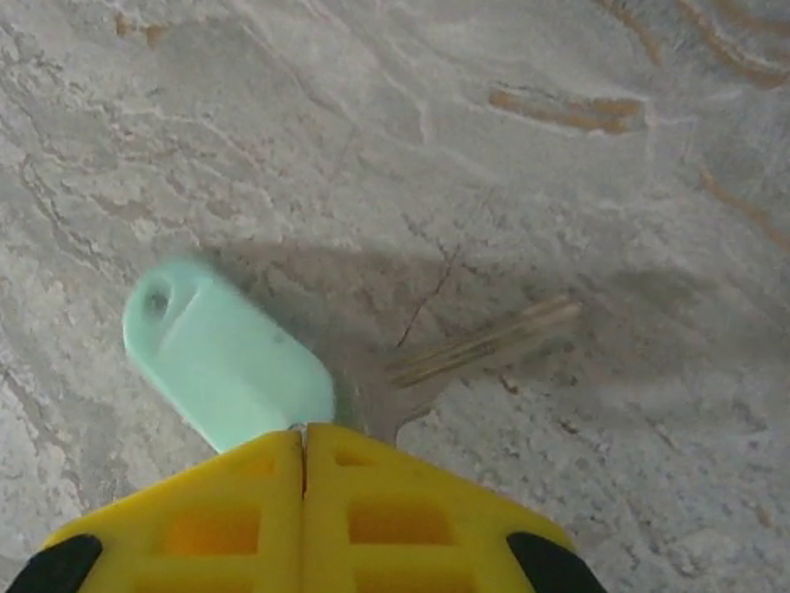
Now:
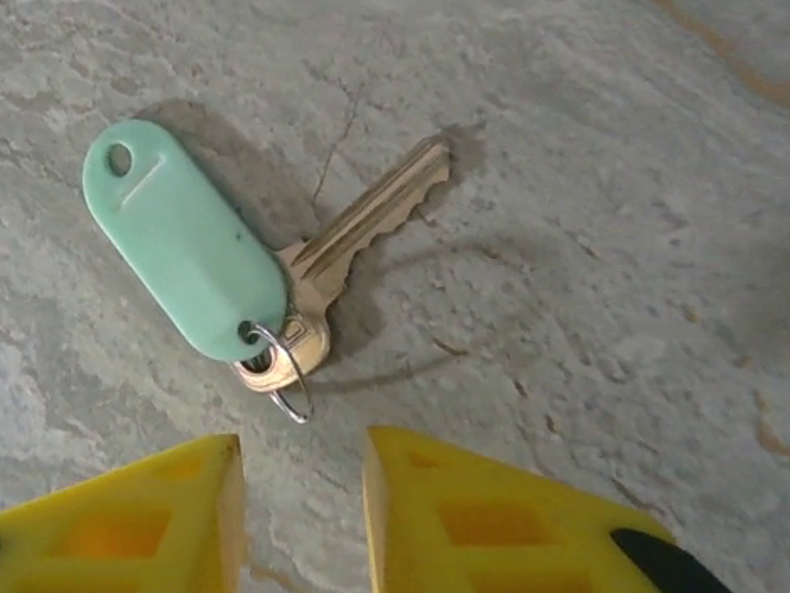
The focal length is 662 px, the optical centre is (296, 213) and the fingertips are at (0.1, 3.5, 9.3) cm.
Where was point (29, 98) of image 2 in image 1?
[119, 205]
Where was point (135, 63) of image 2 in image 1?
[234, 189]
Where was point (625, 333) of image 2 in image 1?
[697, 528]
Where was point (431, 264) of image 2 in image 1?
[507, 430]
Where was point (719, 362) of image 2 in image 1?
out of view
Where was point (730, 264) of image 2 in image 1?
out of view
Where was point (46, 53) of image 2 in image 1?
[144, 164]
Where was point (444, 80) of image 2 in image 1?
[540, 255]
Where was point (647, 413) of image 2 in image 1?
out of view
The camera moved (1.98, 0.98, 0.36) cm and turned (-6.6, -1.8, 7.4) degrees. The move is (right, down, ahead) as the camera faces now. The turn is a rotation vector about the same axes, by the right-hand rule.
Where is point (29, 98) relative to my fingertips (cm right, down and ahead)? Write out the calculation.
In image 1: (119, 205)
Lens distortion: small
With the camera's turn undone = (119, 205) rotated by (6.6, 1.8, -7.4) degrees = (136, 150)
Parallax in x = 136 - 29 = 107 px
Pixels from centre = 136 - 296 = -160 px
Depth = (focal length · move right - pixels from centre · move ahead) / parallax = (662 · 1.98 - (-160) · 0.36) / 107 = (1310.76 - (-57.6)) / 107 = 1368.36 / 107 = 12.8 cm
Right of the camera = (x - centre x) · depth / focal length = (29 - 296) · 12.8 / 662 = -5.2 cm
Down from the camera = (y - centre y) · depth / focal length = (98 - 213) · 12.8 / 662 = -2.2 cm
Offset = (right, down, depth) - fingertips = (-5.2, -2.2, 12.8) - (0.1, 3.5, 9.3) = (-5.3, -5.7, 3.5) cm
If I closed now, would that point be between the fingertips? no
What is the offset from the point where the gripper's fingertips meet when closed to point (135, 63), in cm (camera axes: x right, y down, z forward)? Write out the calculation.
In image 1: (234, 189)
Lens distortion: small
With the camera's turn undone = (234, 189) rotated by (6.6, 1.8, -7.4) degrees = (247, 119)
Parallax in x = 247 - 135 = 112 px
Pixels from centre = 247 - 296 = -49 px
Depth = (focal length · move right - pixels from centre · move ahead) / parallax = (662 · 1.98 - (-49) · 0.36) / 112 = (1310.76 - (-17.64)) / 112 = 1328.4 / 112 = 11.9 cm
Right of the camera = (x - centre x) · depth / focal length = (135 - 296) · 11.9 / 662 = -2.9 cm
Down from the camera = (y - centre y) · depth / focal length = (63 - 213) · 11.9 / 662 = -2.7 cm
Offset = (right, down, depth) - fingertips = (-2.9, -2.7, 11.9) - (0.1, 3.5, 9.3) = (-3.0, -6.2, 2.6) cm
If I closed now, would that point be between the fingertips? no
